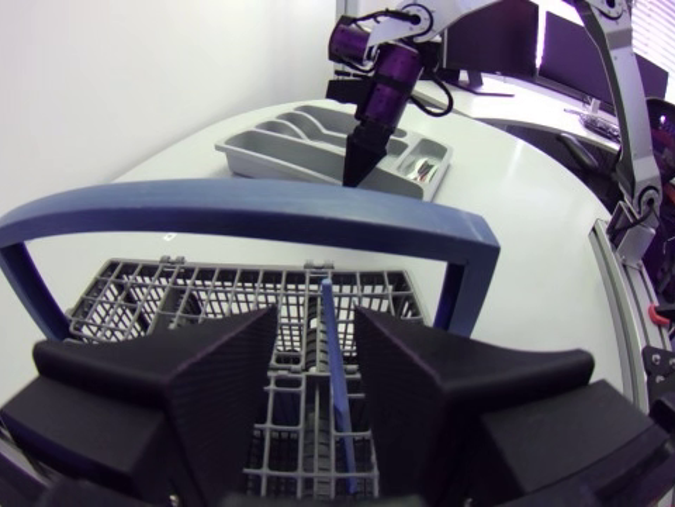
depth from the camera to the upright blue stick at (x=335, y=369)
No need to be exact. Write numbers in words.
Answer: one hundred twenty-three millimetres
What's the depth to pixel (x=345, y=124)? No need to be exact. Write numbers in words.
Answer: six hundred fifty-four millimetres
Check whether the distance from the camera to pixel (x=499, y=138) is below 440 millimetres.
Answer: no
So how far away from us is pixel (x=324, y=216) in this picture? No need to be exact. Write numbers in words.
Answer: seventy-eight millimetres
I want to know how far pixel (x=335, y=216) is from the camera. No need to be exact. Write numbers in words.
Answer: seventy-eight millimetres
